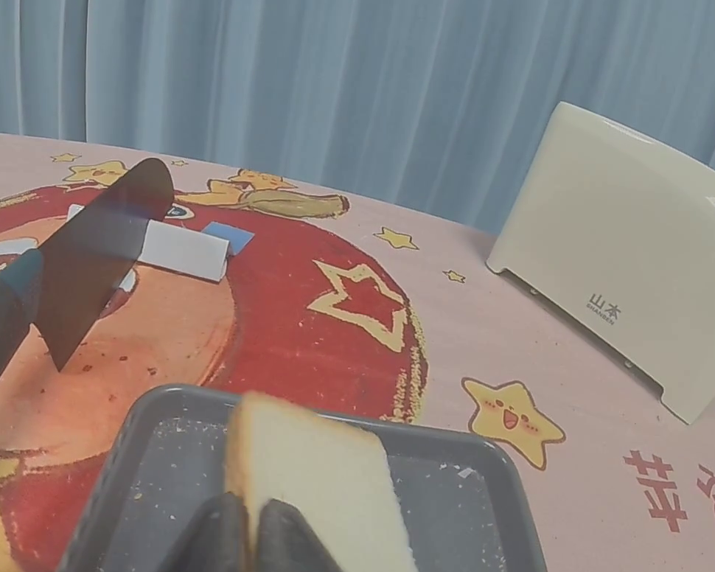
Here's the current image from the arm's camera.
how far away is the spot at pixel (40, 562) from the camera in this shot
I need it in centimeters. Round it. 7
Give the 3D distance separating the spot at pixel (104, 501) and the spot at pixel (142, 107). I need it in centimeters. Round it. 101
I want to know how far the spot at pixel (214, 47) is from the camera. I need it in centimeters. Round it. 78
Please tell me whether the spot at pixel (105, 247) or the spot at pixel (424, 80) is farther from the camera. spot at pixel (424, 80)
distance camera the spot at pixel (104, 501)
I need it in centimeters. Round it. 9
